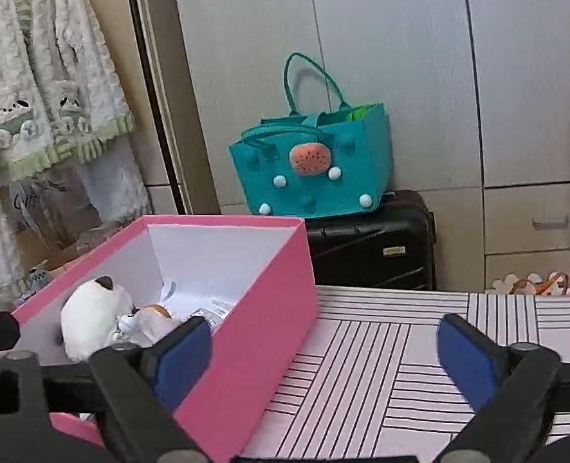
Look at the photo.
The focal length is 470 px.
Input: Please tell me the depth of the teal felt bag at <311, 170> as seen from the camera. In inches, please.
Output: roughly 38.4 in
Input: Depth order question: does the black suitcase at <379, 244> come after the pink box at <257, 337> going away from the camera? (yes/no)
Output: yes
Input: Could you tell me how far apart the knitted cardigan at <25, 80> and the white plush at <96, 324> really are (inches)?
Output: roughly 37.3 in
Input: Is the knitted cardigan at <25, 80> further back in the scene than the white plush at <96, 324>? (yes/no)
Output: yes
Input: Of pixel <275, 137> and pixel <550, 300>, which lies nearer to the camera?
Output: pixel <550, 300>
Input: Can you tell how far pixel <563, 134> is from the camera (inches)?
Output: roughly 38.9 in
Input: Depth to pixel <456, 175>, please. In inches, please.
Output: roughly 43.8 in
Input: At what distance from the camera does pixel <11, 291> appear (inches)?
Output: roughly 45.1 in
